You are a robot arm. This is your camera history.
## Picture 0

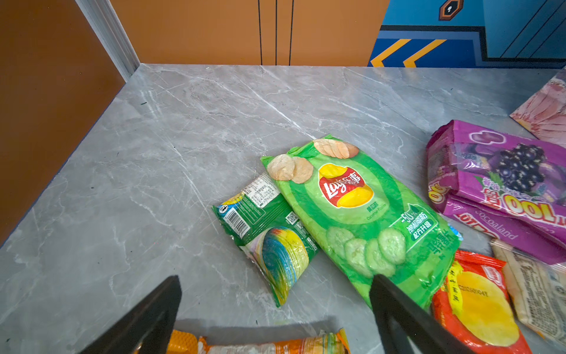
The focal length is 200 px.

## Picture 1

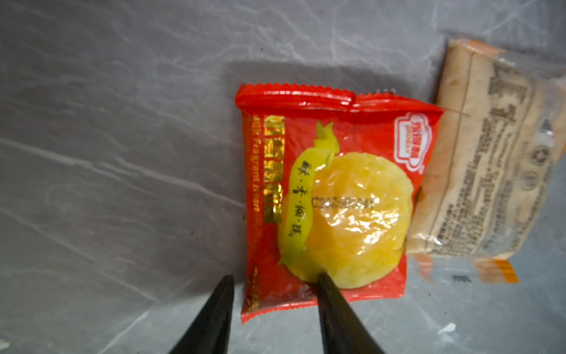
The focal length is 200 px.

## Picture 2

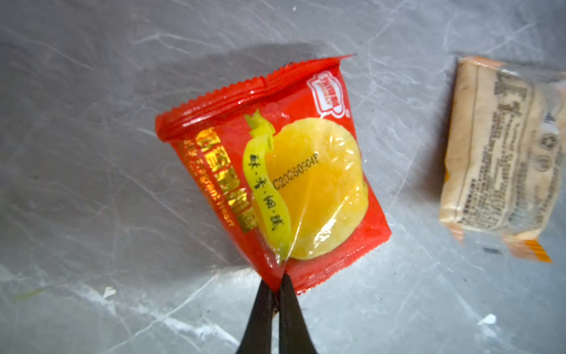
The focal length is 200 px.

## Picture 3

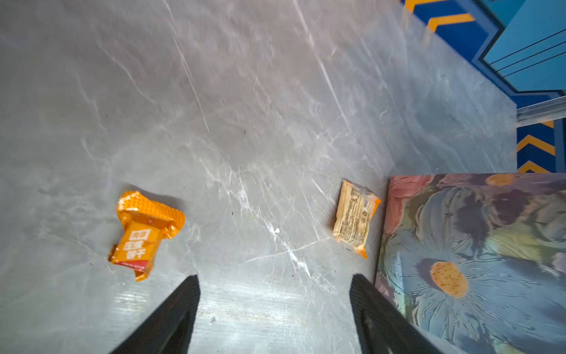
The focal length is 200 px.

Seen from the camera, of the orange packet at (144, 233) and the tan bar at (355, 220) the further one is the tan bar.
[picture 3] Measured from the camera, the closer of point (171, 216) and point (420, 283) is point (171, 216).
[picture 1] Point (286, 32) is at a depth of 78mm.
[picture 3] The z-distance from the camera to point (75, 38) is 216mm.
